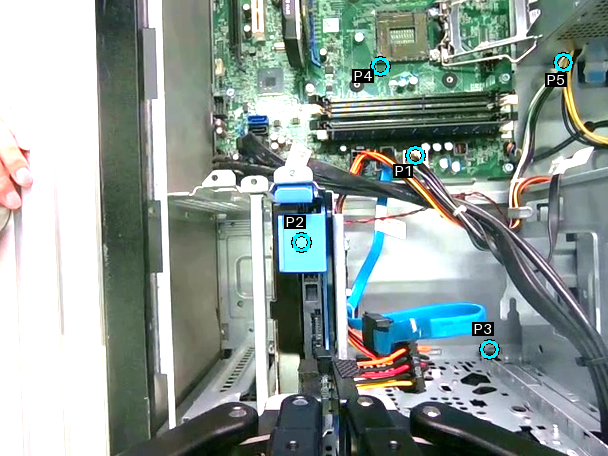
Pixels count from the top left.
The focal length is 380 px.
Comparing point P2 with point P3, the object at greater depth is point P3.
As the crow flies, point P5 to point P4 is 0.138 metres.
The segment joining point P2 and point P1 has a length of 0.152 metres.
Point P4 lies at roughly 0.308 metres from the camera.
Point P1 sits 0.281 metres from the camera.
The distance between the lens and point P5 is 0.286 metres.
